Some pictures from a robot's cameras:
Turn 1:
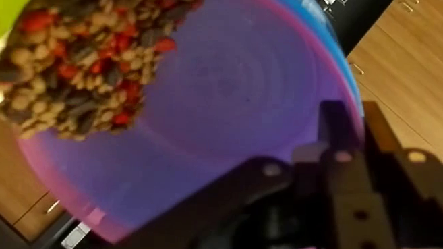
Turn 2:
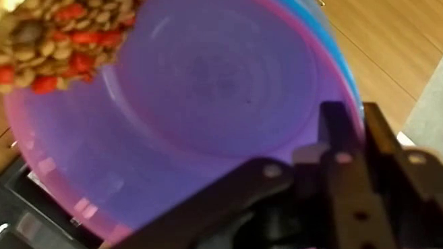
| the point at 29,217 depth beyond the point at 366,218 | 80.8 in |
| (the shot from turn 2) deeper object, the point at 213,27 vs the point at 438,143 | the point at 438,143 |
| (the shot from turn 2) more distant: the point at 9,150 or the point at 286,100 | the point at 9,150 |
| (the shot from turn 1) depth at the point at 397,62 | 103.6 in |
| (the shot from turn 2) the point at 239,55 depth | 7.6 in |
